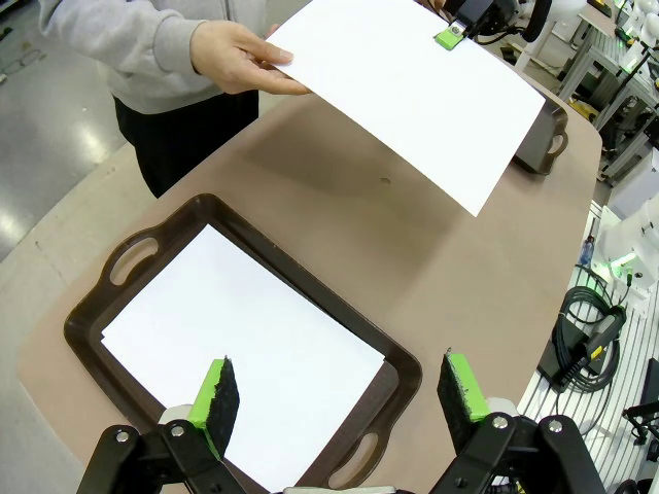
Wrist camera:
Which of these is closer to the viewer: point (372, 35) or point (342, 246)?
point (372, 35)
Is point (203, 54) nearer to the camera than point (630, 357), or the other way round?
point (203, 54)
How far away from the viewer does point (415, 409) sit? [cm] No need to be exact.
44 centimeters
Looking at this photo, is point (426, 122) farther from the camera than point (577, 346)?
no
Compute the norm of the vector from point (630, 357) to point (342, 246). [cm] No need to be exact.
75 centimeters
